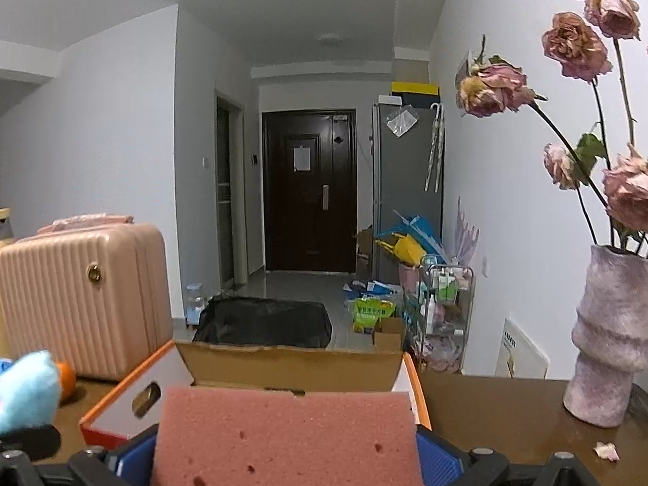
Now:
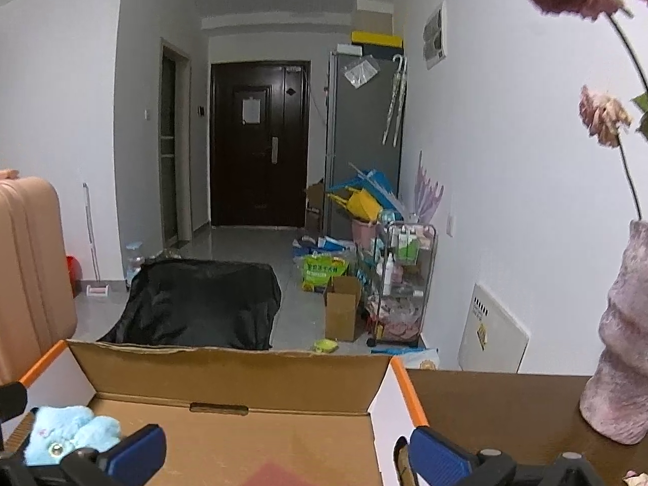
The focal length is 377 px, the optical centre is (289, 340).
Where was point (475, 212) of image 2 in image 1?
[505, 253]
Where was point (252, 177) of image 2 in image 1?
[304, 224]
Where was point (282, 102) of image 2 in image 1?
[330, 150]
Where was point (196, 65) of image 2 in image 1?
[248, 115]
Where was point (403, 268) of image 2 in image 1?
[445, 308]
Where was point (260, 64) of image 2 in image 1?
[308, 113]
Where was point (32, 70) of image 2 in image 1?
[94, 115]
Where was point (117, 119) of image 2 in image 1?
[177, 166]
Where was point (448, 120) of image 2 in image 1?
[480, 167]
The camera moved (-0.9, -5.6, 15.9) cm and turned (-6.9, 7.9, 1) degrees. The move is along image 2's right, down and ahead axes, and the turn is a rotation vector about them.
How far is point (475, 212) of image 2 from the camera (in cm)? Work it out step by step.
Same point in image 1: (505, 253)
Lens distortion: too large to triangulate
Depth by eye ≈ 125.9 cm
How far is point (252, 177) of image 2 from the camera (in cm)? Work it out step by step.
Same point in image 1: (304, 224)
Lens distortion: too large to triangulate
Depth by eye ≈ 428.5 cm
